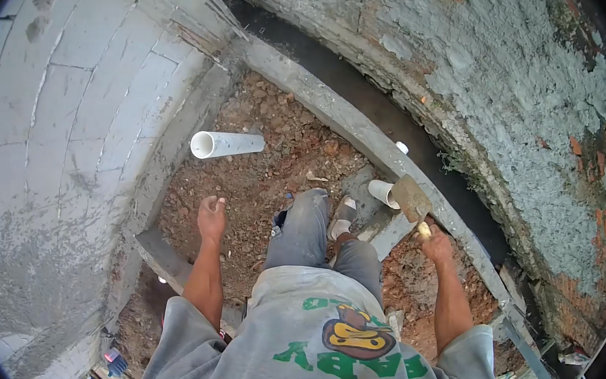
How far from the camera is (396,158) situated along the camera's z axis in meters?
0.950

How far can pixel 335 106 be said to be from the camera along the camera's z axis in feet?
3.077

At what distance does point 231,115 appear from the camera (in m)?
1.168

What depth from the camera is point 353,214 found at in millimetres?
1185

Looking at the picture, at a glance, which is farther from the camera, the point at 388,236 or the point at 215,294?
the point at 388,236

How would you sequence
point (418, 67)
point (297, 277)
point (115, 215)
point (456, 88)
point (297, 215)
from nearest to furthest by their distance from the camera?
point (297, 277), point (297, 215), point (456, 88), point (418, 67), point (115, 215)

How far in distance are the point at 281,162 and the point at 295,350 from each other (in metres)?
1.096

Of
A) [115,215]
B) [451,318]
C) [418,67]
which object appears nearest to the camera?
[451,318]

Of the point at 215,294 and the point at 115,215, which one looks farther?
the point at 115,215

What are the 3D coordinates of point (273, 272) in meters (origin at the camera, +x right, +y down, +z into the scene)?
(-0.066, 0.188, 0.486)

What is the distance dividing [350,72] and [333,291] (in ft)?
4.621

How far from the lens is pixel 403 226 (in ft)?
3.303

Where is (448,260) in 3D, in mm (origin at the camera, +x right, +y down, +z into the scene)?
(329, 158, 416)

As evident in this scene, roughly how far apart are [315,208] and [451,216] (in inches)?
30.71

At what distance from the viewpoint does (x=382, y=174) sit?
113.7cm

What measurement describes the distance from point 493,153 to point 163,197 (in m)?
1.983

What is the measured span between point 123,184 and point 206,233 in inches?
37.92

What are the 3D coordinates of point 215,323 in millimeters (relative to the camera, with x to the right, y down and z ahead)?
(-156, 239, 330)

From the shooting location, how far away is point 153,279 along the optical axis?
5.833 ft

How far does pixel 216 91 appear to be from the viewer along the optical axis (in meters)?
0.996

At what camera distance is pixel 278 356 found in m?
0.199

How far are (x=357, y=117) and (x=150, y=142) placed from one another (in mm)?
1047

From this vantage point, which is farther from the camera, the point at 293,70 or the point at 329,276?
the point at 293,70
